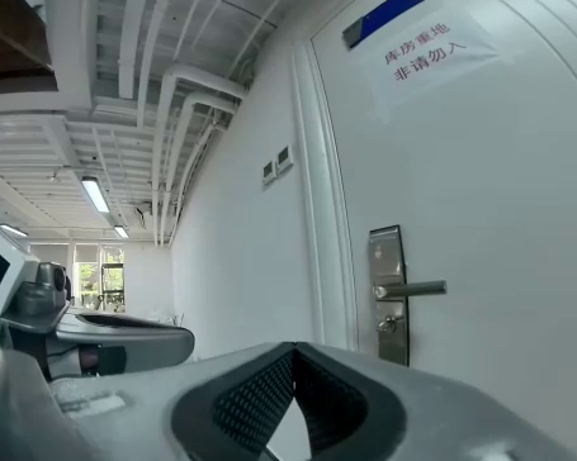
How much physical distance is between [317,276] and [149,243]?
5.52 m

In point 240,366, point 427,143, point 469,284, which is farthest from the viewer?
point 427,143

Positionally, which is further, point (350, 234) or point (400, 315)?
point (350, 234)

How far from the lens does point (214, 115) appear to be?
1.25 metres

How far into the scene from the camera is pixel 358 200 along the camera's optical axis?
0.44 meters

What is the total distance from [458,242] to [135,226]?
503.9 centimetres

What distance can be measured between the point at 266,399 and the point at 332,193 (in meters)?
0.47

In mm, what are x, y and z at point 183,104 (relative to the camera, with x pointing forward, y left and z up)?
(1101, 714, 865)

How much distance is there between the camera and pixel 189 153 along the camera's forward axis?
178.5 centimetres

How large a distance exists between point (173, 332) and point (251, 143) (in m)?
0.97

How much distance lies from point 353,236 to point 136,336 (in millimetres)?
434

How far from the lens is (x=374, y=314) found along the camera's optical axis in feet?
1.22

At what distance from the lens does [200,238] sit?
1719 mm

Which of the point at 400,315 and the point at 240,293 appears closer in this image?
the point at 400,315

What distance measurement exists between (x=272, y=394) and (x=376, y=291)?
35.9cm

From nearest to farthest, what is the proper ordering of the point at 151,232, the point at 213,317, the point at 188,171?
the point at 213,317 < the point at 188,171 < the point at 151,232

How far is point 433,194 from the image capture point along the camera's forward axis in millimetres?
300

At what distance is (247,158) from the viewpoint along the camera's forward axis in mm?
959

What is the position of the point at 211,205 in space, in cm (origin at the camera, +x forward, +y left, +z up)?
(148.3, 62.0, 20.3)

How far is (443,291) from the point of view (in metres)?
0.23

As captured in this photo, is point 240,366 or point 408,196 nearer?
point 240,366

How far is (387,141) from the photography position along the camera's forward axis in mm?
379

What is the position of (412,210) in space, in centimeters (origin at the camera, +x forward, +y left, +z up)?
(33.1, -24.0, 4.2)
